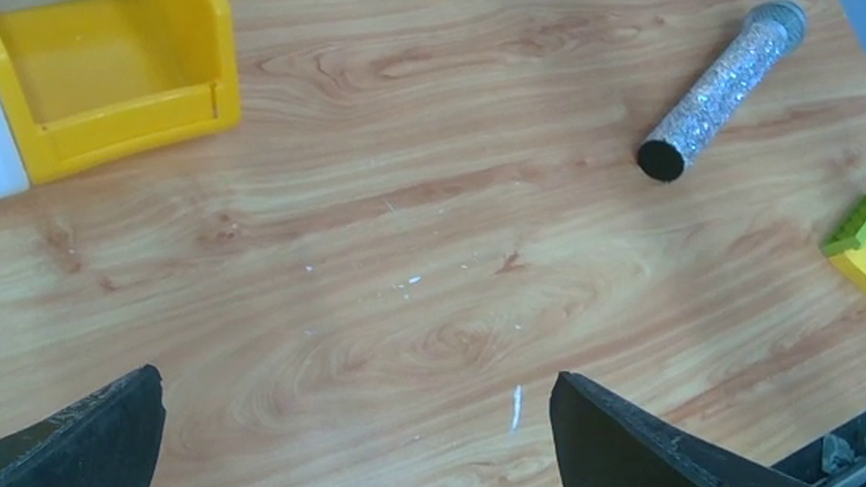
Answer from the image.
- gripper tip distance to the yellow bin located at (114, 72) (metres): 0.335
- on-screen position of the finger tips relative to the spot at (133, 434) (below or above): above
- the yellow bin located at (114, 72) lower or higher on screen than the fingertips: higher
